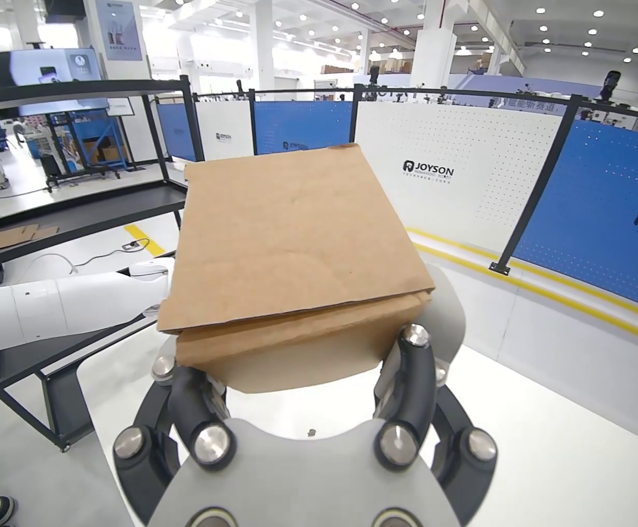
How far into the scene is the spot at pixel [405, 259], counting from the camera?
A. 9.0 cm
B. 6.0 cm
A
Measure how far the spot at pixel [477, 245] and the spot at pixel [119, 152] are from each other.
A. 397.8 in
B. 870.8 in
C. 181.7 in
C
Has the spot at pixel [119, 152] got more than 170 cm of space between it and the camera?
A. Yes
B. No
A
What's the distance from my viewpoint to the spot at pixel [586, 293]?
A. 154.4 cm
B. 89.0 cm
A
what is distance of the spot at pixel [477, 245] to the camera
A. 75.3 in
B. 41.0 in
A
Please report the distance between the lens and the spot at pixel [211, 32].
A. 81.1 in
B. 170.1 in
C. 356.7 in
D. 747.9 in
B
